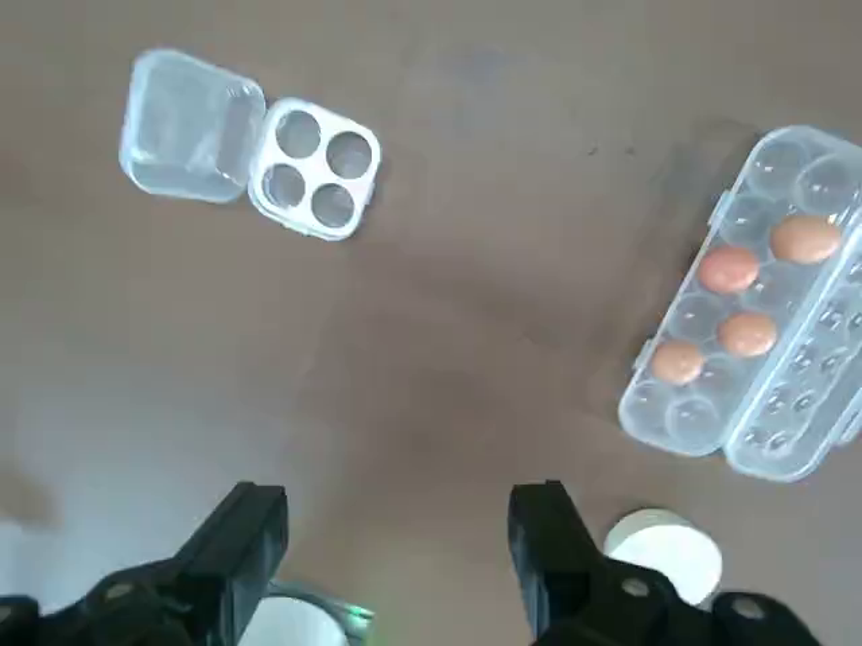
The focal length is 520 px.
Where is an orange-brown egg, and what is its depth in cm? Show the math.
Location: (746, 333)
Edge pixels: (747, 312), (747, 357)
Size in the image = 357 - 312 = 45 px
True size ≈ 4.0 cm
Distance = focal length * true size / size in the image = 520 * 4.0 / 45 = 46.2 cm
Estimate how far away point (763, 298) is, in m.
0.480
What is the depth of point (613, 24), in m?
0.432
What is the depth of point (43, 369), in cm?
56.1
